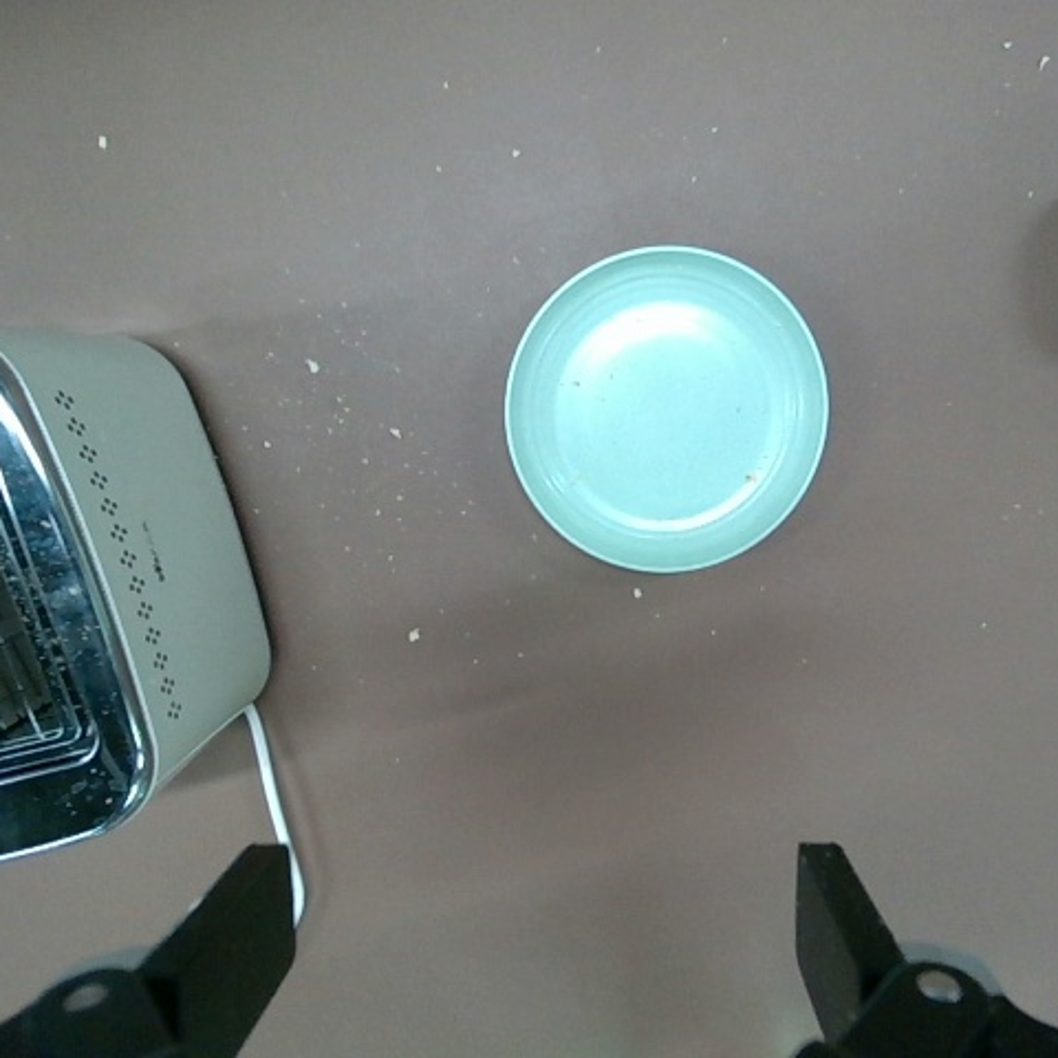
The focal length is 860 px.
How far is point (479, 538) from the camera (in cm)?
56.0
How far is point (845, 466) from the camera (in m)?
0.557
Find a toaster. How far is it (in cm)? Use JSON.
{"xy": [78, 633], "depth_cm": 37.8}
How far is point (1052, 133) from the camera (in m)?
0.521
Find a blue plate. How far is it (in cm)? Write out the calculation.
Pixel: (666, 384)
Opposite edges: (666, 247), (666, 571)
Size in the image = 571 - 247 = 324 px
Actual size ~ 19.9 cm
Depth = focal length * actual size / size in the image = 860 * 19.9 / 324 = 52.8 cm
